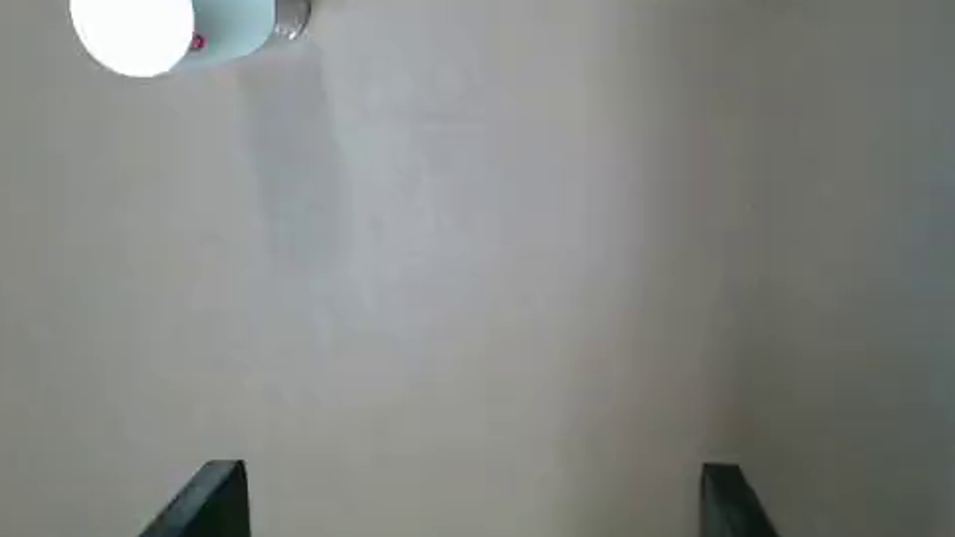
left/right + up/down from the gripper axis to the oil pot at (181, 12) left by 0.154m, up by 0.123m
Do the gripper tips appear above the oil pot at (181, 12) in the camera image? no
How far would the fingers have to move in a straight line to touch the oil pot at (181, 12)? ~0.292m
